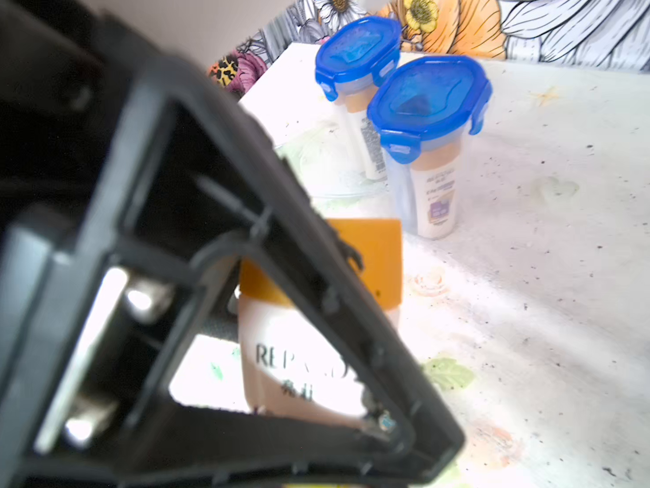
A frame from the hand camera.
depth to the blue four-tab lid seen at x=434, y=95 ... 9 in.
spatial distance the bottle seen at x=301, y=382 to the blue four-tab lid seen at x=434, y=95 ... 10 in.
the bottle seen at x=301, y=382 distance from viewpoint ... 3 in.
